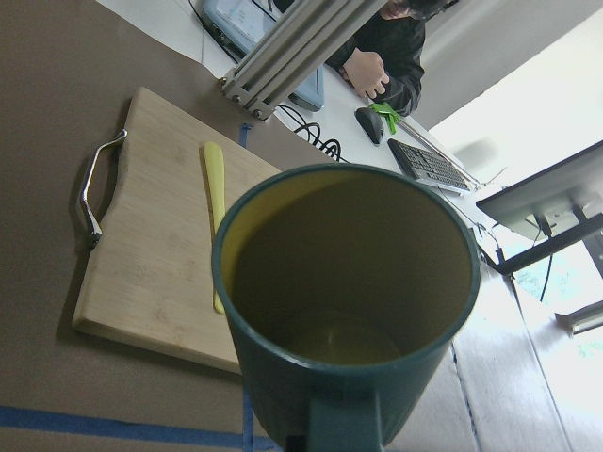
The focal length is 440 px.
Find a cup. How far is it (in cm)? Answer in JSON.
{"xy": [317, 352], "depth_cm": 19.3}
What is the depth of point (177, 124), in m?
0.427
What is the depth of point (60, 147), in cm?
33.0
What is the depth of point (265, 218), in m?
0.154
